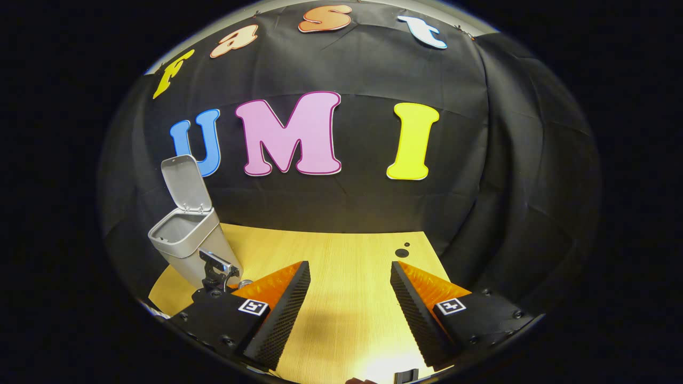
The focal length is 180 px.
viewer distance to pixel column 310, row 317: 33.1 cm
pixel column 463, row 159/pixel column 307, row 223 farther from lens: pixel column 307, row 223
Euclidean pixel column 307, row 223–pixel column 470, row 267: 80.8 cm
